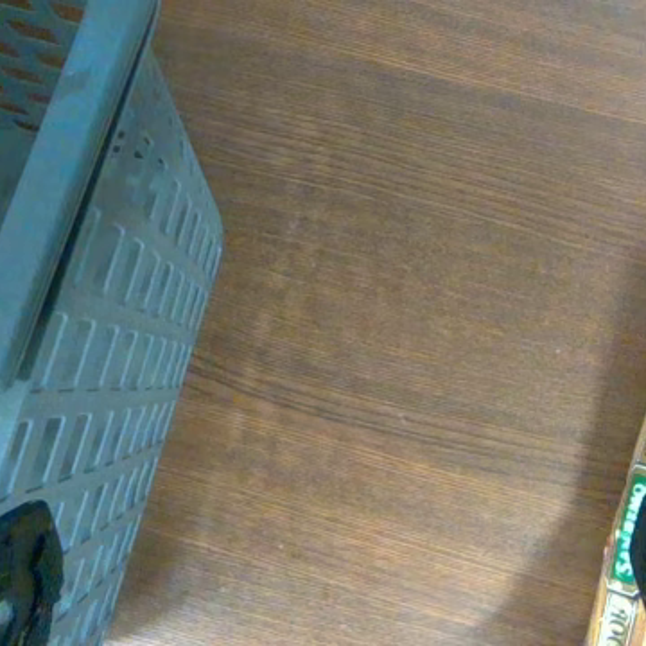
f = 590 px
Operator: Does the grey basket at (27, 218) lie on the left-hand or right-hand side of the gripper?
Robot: left
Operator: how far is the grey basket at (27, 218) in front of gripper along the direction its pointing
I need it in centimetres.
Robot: 7.0 centimetres
